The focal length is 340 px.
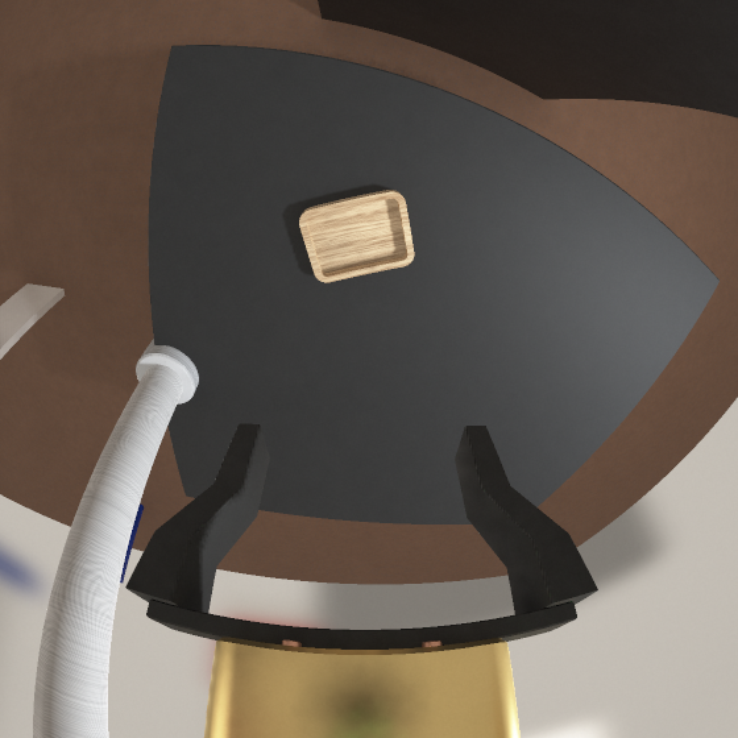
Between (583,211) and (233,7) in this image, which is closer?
(583,211)

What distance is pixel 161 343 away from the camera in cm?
38.4

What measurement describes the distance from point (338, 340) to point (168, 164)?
27.5 cm

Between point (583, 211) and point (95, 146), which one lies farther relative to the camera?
point (95, 146)

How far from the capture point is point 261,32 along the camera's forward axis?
0.713m

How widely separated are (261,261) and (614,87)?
0.965 meters

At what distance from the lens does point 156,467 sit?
6.945 ft

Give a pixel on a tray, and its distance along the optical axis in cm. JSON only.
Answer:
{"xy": [357, 235], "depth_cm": 32.0}

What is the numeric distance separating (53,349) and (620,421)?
2524 millimetres

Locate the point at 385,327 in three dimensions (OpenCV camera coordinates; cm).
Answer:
(1.9, -4.8, 39.4)

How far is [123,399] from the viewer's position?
66.53 inches

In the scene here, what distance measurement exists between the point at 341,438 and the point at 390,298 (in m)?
0.241

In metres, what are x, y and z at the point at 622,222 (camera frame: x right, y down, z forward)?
(0.309, -0.179, 0.311)

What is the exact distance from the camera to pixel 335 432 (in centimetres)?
50.5

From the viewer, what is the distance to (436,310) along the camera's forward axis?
384mm

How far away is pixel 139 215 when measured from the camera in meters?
1.077

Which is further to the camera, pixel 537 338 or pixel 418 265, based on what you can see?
pixel 537 338

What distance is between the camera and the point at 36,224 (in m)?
0.974
